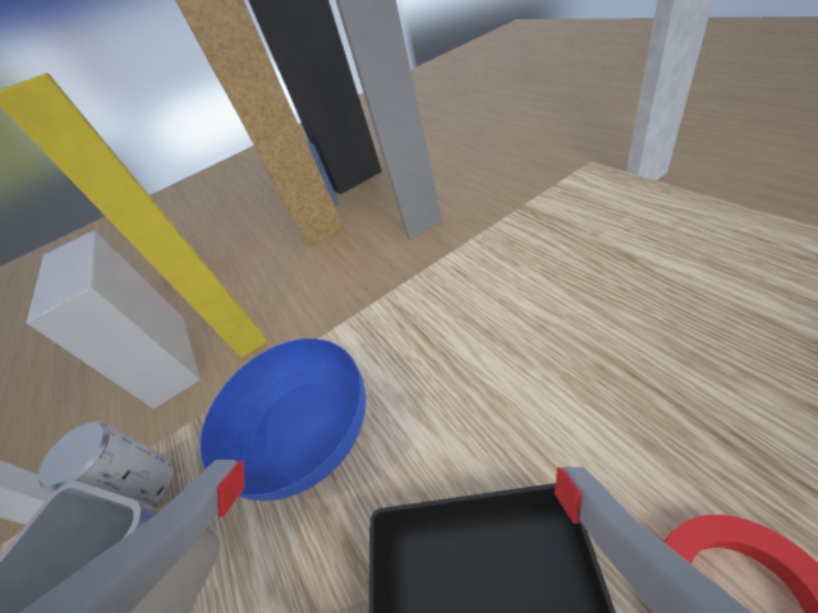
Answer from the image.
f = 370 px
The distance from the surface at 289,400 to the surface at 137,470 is 17.7 cm.
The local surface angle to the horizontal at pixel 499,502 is 90°.
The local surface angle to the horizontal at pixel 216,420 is 82°.
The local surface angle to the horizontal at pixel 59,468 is 0°.
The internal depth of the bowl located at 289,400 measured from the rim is 5.7 cm.
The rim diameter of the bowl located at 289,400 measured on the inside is 19.1 cm.
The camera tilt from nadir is 45°.
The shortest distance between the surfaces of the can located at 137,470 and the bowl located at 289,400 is 7.8 cm.
